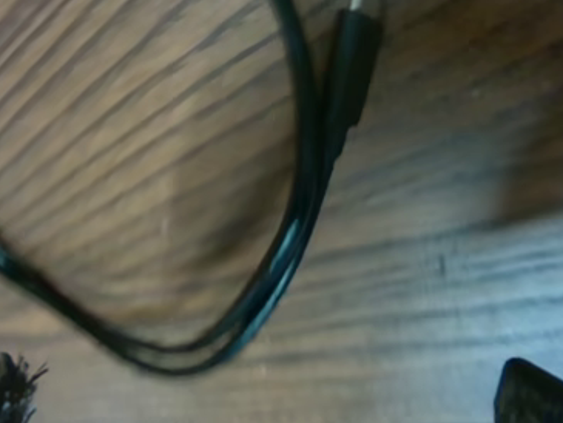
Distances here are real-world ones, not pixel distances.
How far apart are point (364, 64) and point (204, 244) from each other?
7.1cm

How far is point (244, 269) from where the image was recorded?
0.148m

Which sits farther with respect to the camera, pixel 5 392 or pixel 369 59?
pixel 369 59

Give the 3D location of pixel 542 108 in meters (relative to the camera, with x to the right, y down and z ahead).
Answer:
(0.054, -0.021, 0.104)

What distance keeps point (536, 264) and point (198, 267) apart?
9.2cm

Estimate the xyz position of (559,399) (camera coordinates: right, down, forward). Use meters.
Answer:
(0.043, 0.029, 0.079)

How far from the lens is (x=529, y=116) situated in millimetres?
105

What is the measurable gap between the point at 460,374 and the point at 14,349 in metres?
0.177

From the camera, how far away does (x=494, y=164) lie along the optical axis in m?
0.112

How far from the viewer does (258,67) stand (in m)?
0.120

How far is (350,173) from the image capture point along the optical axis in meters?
0.124

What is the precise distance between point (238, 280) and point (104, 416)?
104mm

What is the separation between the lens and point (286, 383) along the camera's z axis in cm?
16.2

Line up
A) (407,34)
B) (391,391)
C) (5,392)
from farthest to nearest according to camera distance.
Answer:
(391,391) > (407,34) > (5,392)

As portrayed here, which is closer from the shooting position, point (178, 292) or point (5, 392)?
point (5, 392)

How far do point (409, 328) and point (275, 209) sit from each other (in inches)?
1.91

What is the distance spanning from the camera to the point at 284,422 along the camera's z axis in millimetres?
170

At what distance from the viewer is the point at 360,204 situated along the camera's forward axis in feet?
0.417

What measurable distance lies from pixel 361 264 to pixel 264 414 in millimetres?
72

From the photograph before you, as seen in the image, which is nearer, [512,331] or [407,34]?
[407,34]

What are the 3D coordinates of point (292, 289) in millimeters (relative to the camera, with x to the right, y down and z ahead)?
(3, 22, 145)

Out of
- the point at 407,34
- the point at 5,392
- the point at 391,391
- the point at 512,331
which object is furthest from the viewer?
the point at 391,391

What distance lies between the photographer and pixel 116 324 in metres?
0.179
